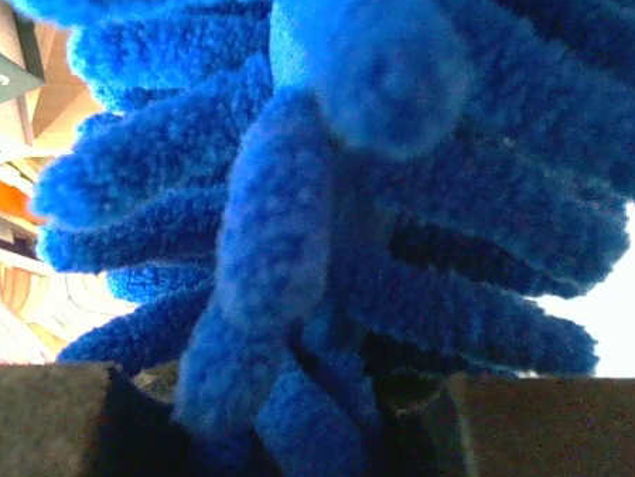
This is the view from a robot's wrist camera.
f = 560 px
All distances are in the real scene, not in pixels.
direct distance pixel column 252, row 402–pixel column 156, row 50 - 6 cm
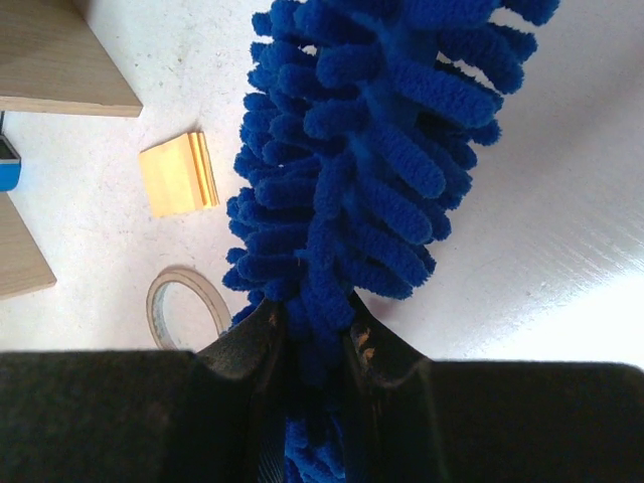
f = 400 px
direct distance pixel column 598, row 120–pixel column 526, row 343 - 10 cm
